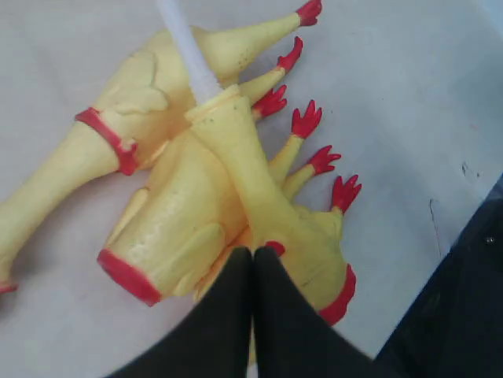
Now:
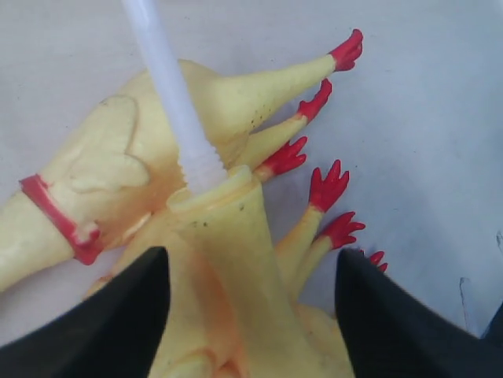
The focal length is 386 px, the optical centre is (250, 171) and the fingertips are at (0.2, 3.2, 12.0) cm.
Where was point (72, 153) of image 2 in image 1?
[113, 90]
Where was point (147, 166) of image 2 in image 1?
[166, 95]
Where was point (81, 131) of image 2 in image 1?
[117, 76]
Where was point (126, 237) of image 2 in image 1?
[152, 160]
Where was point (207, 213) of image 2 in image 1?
[212, 112]
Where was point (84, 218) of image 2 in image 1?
[126, 135]
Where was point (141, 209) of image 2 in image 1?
[163, 133]
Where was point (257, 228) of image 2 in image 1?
[247, 124]
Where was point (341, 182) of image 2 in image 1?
[316, 116]
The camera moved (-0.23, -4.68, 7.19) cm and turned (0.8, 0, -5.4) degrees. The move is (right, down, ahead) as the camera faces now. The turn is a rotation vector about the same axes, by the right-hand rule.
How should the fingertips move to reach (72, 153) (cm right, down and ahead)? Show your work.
In image 1: (113, 90)
Lens distortion: small
With the camera's turn undone = (113, 90) rotated by (-0.8, 0, 5.4) degrees = (121, 83)
Disparity in y = 83 − 153 = -70 px
Pixels from centre = 83 − 171 = -88 px
Depth = (focal length × move down − pixels from centre × move ahead) / disparity = (386 × (-4.68) − (-88) × 7.19) / (-70) = (-1806.48 − (-632.72)) / (-70) = -1173.76 / (-70) = 16.8 cm
Right of the camera = (x − centre x) × depth / focal length = (72 − 250) × 16.8 / 386 = -7.7 cm
Down from the camera = (y − centre y) × depth / focal length = (153 − 171) × 16.8 / 386 = -0.8 cm
From the fingertips = (right, down, depth) − fingertips = (-7.7, -0.8, 16.8) − (0.2, 3.2, 12.0) = (-7.9, -4.0, 4.8) cm
Is that point where the fingertips would close? no
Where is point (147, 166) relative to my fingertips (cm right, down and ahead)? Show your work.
In image 1: (166, 95)
Lens distortion: small
With the camera's turn undone = (166, 95) rotated by (-0.8, 0, 5.4) degrees = (173, 93)
Disparity in y = 93 − 166 = -73 px
Pixels from centre = 93 − 171 = -78 px
Depth = (focal length × move down − pixels from centre × move ahead) / disparity = (386 × (-4.68) − (-78) × 7.19) / (-73) = (-1806.48 − (-560.82)) / (-73) = -1245.66 / (-73) = 17.1 cm
Right of the camera = (x − centre x) × depth / focal length = (147 − 250) × 17.1 / 386 = -4.6 cm
Down from the camera = (y − centre y) × depth / focal length = (166 − 171) × 17.1 / 386 = -0.2 cm
From the fingertips = (right, down, depth) − fingertips = (-4.6, -0.2, 17.1) − (0.2, 3.2, 12.0) = (-4.8, -3.4, 5.1) cm
Is that point where the fingertips would close? no
